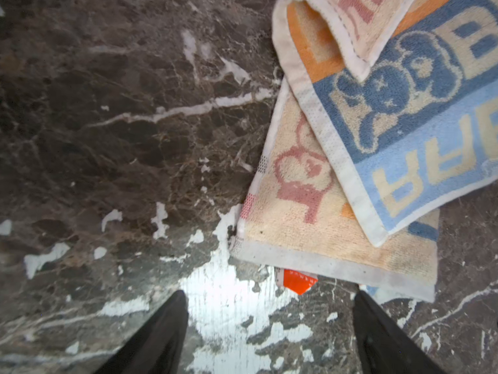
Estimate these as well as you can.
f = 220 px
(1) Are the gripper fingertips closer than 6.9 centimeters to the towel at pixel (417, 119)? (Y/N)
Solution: N
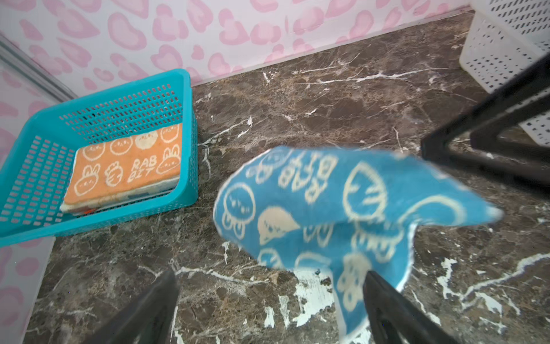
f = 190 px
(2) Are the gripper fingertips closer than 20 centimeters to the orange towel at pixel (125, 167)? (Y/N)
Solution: N
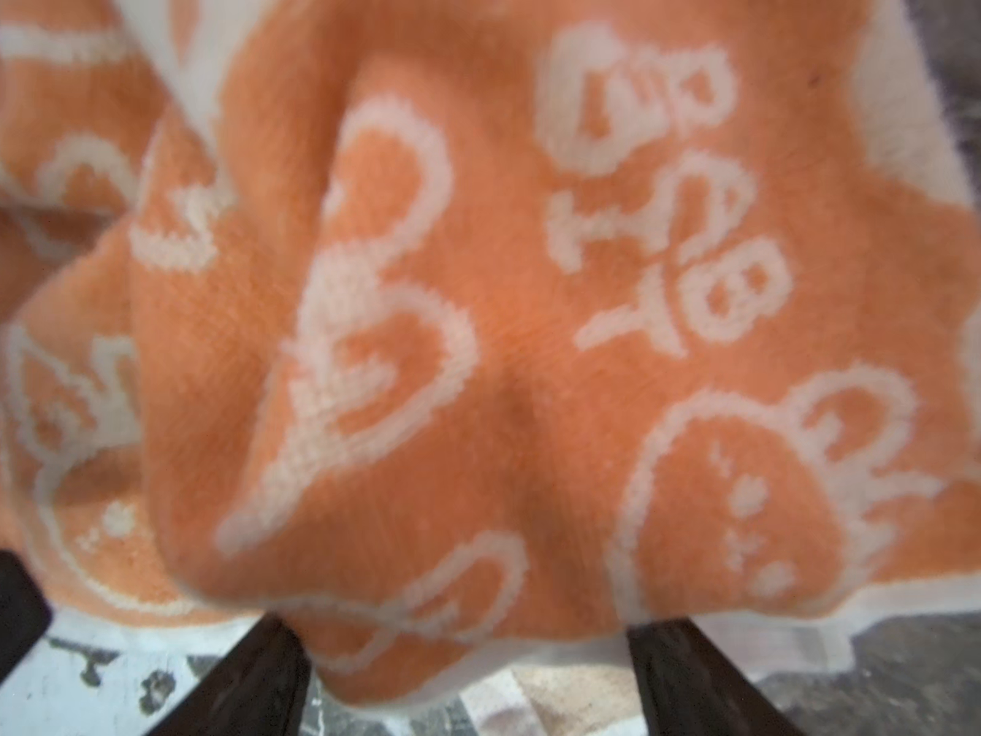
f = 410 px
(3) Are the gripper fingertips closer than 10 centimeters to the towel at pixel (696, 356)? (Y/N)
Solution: Y
